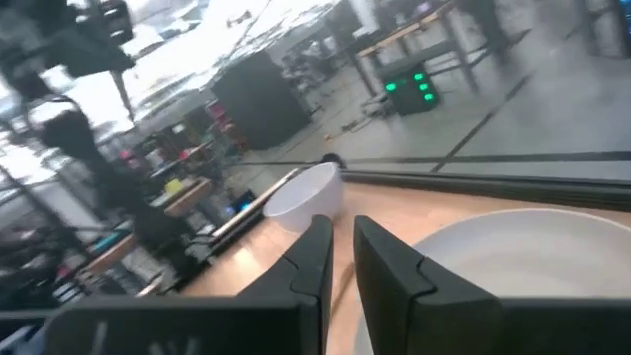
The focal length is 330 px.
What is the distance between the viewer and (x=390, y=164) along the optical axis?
2.99 metres

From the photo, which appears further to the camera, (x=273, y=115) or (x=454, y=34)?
(x=273, y=115)

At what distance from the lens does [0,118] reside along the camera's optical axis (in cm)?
266.7

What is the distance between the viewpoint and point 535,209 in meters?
0.30

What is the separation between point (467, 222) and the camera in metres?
0.35

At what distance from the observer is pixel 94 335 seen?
0.111ft

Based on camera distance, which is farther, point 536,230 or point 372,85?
point 372,85

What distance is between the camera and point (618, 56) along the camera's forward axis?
2.15 meters

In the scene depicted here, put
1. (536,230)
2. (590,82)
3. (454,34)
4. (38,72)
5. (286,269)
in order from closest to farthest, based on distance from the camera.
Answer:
(286,269) < (536,230) < (38,72) < (590,82) < (454,34)

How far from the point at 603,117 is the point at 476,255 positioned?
209.0 cm

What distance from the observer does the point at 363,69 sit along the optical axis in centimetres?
366.4

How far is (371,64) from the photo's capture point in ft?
11.86

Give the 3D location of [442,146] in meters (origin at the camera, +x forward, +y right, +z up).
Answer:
(2.615, 1.030, 0.252)

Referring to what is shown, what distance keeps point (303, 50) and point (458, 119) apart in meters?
2.02

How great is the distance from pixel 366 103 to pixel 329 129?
1.785ft

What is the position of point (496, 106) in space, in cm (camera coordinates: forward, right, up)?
(252.1, 142.3, 55.9)

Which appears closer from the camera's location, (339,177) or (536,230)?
(536,230)

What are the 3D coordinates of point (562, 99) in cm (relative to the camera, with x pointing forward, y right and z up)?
(216.4, 167.4, 52.9)

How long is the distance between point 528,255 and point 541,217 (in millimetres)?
41

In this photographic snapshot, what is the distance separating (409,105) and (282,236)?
293.5cm

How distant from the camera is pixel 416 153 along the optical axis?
2.81 meters

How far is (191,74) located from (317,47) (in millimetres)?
1564

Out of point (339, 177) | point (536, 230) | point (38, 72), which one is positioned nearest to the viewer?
point (536, 230)
